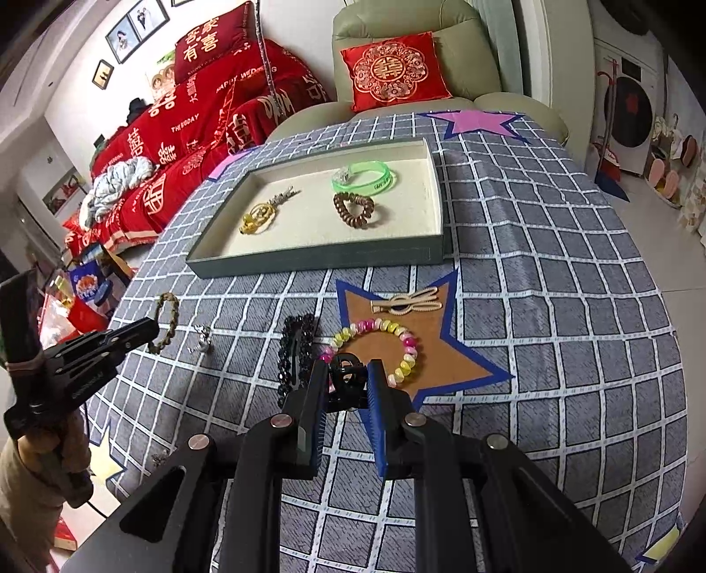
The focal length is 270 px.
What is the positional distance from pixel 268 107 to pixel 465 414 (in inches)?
46.89

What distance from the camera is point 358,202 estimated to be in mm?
291

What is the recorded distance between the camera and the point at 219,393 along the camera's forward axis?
212 mm

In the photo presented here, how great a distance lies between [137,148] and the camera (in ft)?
4.798

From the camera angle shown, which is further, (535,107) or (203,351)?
(535,107)

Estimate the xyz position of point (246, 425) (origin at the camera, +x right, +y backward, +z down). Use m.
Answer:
(-0.078, -0.188, 0.098)

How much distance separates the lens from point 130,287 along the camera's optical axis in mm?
377

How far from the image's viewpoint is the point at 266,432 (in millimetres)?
68

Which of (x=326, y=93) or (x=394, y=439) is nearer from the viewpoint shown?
(x=394, y=439)

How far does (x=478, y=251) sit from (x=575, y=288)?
0.329ft

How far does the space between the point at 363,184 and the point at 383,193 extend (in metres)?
0.039

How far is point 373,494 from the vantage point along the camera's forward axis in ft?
0.456

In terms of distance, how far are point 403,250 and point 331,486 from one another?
18.9 centimetres

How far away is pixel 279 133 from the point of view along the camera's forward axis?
0.783 m

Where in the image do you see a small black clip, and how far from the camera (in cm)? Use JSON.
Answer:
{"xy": [349, 375], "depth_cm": 11.9}

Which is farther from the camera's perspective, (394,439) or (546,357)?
(546,357)

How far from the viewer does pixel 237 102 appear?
0.871 metres

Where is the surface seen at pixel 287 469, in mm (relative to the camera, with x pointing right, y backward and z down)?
(-16, -62, 45)
